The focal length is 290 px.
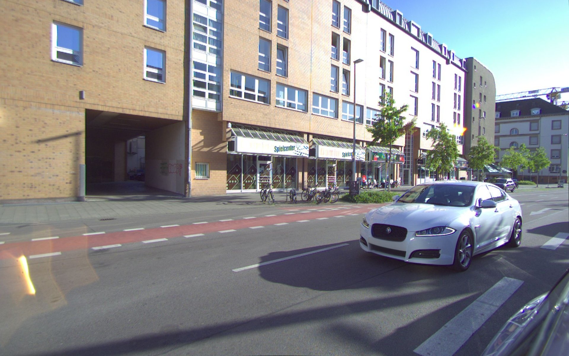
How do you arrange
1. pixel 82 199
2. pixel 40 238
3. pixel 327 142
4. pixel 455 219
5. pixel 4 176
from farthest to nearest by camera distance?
1. pixel 327 142
2. pixel 82 199
3. pixel 4 176
4. pixel 40 238
5. pixel 455 219

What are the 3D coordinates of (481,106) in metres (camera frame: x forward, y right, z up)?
(49.02, 33.45, 10.92)

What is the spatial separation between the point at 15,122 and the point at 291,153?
15.4 metres

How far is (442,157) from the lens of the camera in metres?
26.9

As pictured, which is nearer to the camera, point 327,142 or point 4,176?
point 4,176

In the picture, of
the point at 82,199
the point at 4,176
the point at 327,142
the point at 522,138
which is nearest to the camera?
the point at 4,176

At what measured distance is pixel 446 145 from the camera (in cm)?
2723

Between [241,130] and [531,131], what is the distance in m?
78.7

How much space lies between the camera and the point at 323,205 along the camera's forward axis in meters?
15.6

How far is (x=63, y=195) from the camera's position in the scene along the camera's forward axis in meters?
13.6

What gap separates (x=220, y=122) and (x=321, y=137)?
40.3ft

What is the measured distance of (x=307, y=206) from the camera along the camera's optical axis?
1528cm

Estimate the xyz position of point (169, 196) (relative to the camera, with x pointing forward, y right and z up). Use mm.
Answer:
(16634, -6293, -1202)

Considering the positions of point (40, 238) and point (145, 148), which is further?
point (145, 148)

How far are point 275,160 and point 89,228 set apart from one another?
15640 mm

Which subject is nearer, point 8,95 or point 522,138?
point 8,95

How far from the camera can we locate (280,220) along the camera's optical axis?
9929 millimetres

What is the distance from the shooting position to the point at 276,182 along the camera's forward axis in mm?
23015

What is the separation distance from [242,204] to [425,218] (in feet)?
36.1

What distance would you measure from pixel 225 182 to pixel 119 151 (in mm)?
16603

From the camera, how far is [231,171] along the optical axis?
2032 centimetres

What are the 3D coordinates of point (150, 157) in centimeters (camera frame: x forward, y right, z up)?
(2253, -997, 124)

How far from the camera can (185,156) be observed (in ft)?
57.0
